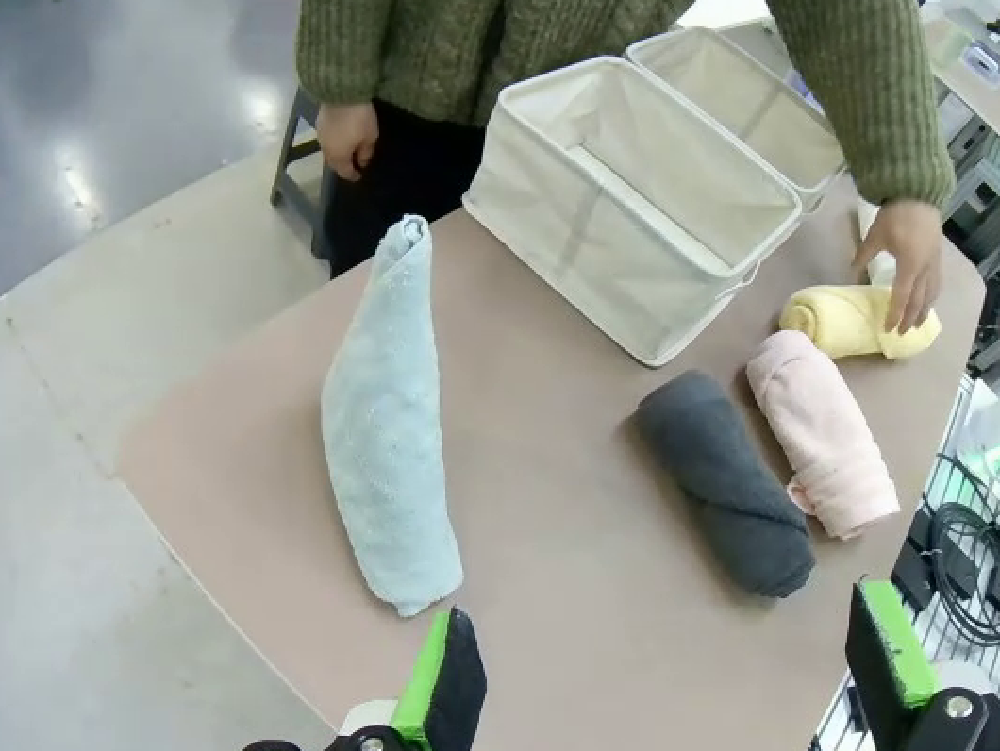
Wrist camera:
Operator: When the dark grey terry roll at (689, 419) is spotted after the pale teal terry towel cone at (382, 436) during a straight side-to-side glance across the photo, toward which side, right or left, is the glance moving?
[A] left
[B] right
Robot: [B]
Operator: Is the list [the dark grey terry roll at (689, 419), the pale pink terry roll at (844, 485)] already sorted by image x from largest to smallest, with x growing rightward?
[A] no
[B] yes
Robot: [A]
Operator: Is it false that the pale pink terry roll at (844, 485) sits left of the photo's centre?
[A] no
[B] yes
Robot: [B]
